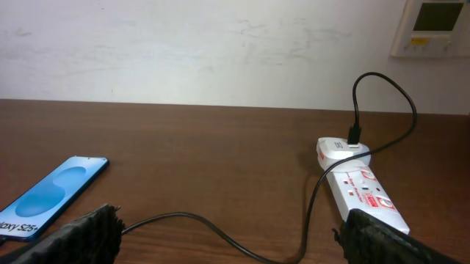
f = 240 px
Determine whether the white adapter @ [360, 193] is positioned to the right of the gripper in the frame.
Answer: Yes
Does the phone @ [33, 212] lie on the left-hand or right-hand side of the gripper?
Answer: Left
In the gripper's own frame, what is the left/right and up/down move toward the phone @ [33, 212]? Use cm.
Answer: Left by 25.6 cm, down by 14.9 cm
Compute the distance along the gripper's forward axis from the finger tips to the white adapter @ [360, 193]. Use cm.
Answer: About 17.7 cm
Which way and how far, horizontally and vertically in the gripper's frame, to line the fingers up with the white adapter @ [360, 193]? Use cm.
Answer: Right by 16.5 cm, down by 13.2 cm
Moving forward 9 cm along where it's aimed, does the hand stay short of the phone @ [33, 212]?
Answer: Yes
